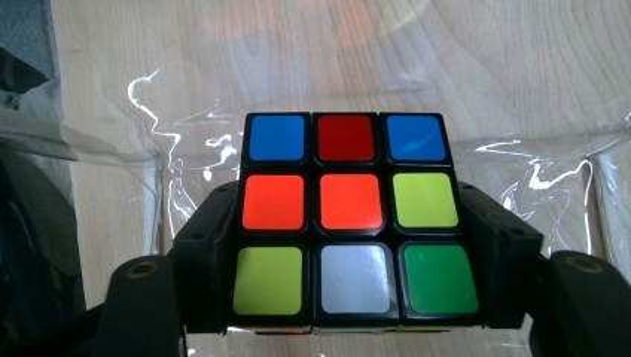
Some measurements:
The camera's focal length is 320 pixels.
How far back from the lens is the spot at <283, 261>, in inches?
about 3.0 in
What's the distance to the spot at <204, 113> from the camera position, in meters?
about 0.189 m
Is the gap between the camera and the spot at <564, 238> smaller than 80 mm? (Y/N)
N
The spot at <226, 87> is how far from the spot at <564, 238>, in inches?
about 7.7 in
